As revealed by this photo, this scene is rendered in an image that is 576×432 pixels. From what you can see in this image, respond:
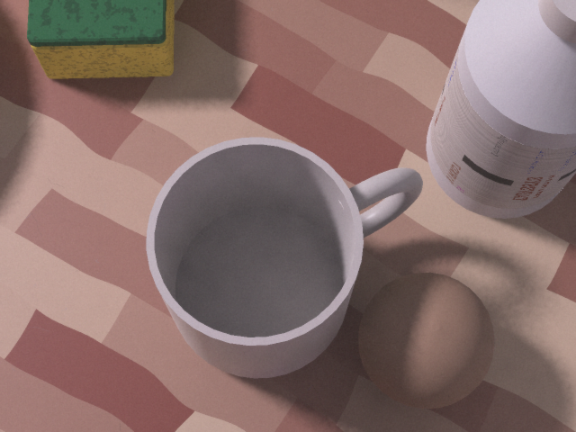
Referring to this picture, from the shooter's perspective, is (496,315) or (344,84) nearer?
(496,315)

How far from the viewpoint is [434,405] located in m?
0.40

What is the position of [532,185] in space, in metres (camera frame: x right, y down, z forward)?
(0.103, -0.013, 0.415)

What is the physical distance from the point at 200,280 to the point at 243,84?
101mm

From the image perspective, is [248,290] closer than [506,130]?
No

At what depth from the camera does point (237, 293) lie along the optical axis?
1.454ft

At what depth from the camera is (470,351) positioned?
15.29 inches

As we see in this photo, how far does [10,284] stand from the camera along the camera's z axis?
0.45m

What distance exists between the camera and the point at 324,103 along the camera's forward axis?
1.562 ft

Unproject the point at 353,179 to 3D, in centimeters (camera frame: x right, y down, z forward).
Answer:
(3.1, -1.7, 46.4)

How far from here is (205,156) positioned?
0.38 metres

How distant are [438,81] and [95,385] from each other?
21.7cm

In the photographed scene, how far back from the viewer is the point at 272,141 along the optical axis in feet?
1.25

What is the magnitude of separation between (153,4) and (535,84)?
0.18 meters

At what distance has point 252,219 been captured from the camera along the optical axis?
45.4 cm

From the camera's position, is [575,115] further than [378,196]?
No

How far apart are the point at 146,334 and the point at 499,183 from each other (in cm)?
16.9
